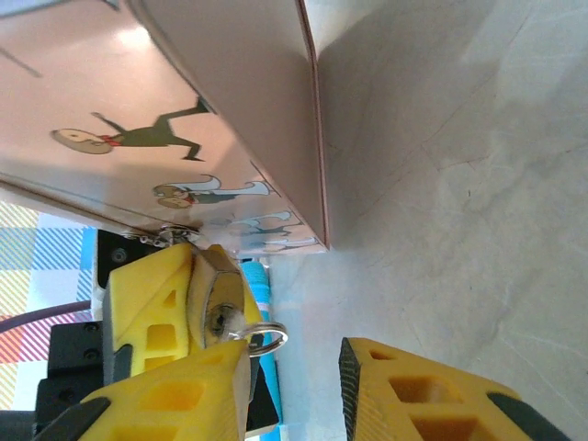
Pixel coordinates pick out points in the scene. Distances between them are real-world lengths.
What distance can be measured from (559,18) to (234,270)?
0.125 m

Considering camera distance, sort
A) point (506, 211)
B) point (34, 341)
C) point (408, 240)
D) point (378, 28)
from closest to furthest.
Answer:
point (506, 211) → point (408, 240) → point (378, 28) → point (34, 341)

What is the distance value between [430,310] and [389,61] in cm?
12.8

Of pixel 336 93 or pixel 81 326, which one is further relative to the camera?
pixel 336 93

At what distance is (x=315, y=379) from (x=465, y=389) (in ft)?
0.829

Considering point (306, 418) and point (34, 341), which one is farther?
point (34, 341)

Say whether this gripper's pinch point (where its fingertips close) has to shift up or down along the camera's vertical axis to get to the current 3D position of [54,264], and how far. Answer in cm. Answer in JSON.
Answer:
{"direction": "down", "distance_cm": 5.1}

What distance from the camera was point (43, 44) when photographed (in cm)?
6.6

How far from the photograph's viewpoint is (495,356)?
11.8cm

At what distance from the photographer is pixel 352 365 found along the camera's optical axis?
0.251 ft

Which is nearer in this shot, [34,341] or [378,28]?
[378,28]

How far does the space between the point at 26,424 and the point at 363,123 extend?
0.831 ft

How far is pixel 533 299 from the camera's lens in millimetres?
105

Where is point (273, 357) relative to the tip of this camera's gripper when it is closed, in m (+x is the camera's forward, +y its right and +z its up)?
(0.339, -0.021, -0.128)

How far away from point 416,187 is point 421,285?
0.143ft

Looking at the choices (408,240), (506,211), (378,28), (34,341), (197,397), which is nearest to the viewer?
(197,397)

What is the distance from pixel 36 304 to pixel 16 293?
42 mm

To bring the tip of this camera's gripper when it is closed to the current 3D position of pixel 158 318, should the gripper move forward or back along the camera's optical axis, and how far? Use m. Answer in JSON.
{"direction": "forward", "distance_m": 0.031}

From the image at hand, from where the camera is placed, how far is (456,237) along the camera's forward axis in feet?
0.452

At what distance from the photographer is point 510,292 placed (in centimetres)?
11.3

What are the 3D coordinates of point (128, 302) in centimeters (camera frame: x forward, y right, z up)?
(12.4, -5.6, -2.8)

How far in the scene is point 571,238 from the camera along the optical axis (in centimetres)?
9.4

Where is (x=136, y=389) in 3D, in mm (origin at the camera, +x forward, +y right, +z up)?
(66, -28, -31)

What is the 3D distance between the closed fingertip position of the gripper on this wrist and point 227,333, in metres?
0.050

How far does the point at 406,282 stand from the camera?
0.170m

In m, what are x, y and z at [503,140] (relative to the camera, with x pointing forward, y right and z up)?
(0.116, 0.070, 0.027)

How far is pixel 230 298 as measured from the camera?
0.133 meters
